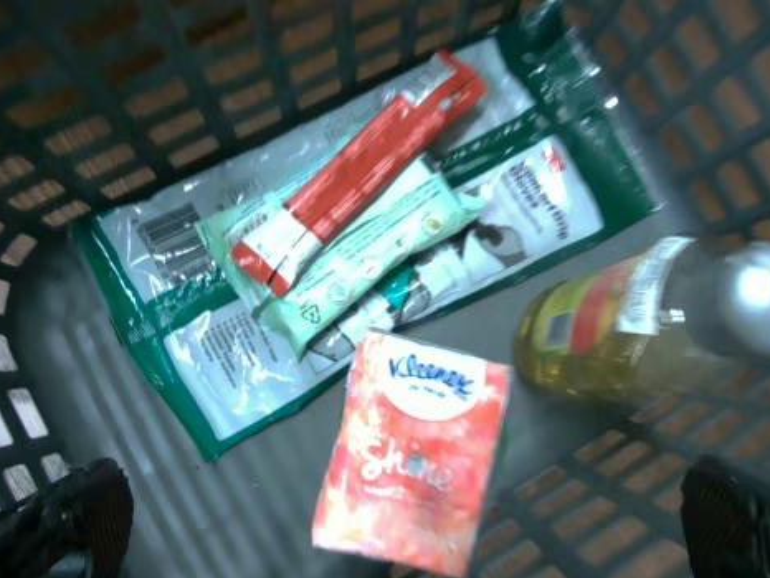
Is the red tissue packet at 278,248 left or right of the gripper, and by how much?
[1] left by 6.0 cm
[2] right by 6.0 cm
1
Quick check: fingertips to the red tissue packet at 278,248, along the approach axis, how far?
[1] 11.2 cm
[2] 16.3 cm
2
